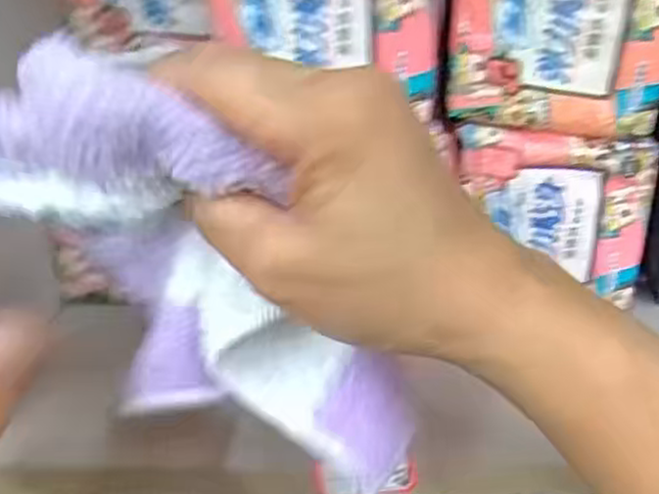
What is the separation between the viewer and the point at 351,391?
24.0 cm

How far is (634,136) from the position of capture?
0.333 metres

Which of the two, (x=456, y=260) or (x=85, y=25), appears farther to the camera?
(x=85, y=25)

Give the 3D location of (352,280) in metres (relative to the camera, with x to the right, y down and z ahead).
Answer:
(0.007, 0.009, 0.202)

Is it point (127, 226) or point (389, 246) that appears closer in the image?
point (389, 246)

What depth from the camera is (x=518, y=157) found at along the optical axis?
1.139ft

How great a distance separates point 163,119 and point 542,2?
7.09 inches

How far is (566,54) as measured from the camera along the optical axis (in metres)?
0.321

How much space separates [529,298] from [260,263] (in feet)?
0.238

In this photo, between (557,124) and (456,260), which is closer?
(456,260)

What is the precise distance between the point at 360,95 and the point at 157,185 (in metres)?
0.073

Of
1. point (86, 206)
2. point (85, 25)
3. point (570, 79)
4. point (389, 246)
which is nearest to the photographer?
point (389, 246)

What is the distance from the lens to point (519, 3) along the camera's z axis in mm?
316

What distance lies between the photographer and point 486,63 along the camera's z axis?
33.1 cm

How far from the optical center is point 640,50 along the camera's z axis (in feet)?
1.034

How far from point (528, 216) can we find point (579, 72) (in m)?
0.071

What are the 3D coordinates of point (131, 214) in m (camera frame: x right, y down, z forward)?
(-0.055, -0.009, 0.236)

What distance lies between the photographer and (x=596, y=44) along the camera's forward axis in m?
0.317

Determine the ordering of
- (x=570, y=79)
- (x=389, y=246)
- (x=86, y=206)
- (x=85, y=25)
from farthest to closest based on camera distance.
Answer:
(x=85, y=25) > (x=570, y=79) > (x=86, y=206) > (x=389, y=246)

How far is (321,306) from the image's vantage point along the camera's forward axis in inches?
8.21

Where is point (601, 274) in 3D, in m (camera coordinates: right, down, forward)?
(0.138, 0.013, 0.369)

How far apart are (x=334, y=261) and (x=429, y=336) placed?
0.033 m

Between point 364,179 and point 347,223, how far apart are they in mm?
12
